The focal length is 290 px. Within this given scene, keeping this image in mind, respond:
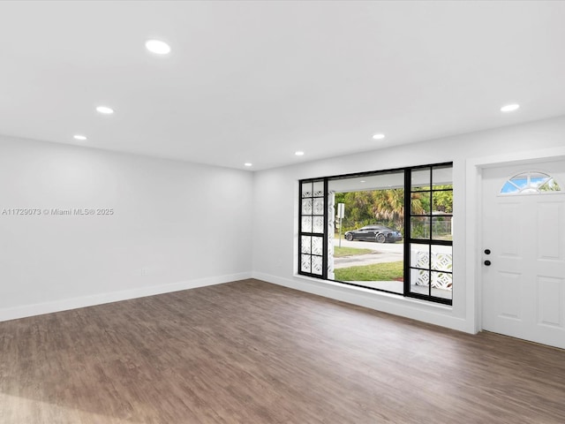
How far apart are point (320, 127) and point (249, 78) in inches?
58.0

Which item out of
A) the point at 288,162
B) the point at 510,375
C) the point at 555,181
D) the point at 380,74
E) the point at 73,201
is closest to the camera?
the point at 380,74

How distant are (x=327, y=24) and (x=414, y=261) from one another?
3683 mm

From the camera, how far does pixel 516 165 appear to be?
142 inches

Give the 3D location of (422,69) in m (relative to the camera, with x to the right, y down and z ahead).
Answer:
(1.05, -1.07, 2.20)

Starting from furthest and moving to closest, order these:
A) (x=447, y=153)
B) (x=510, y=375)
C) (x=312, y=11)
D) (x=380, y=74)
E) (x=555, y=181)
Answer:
(x=447, y=153) > (x=555, y=181) > (x=510, y=375) > (x=380, y=74) > (x=312, y=11)

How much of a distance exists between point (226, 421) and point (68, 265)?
3987mm

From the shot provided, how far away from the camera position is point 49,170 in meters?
4.53

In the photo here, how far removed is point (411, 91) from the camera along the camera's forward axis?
2.58m

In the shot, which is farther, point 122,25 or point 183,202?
point 183,202

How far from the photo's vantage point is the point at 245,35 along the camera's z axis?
1819mm

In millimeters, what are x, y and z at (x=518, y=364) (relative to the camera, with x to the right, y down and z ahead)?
(2364, 1525, 2932)

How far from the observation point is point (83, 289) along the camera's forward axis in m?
4.79

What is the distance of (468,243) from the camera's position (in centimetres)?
377

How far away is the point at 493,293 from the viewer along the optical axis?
3.76 meters

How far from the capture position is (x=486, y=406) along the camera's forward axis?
2289mm

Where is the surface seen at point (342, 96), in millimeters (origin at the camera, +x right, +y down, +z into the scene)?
(552, -1067, 2713)

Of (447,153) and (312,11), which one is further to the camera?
(447,153)

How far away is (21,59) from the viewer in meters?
2.13

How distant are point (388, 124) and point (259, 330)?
3.03 m

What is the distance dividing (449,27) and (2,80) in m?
3.42

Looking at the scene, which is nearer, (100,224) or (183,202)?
(100,224)

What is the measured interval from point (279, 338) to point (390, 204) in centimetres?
834
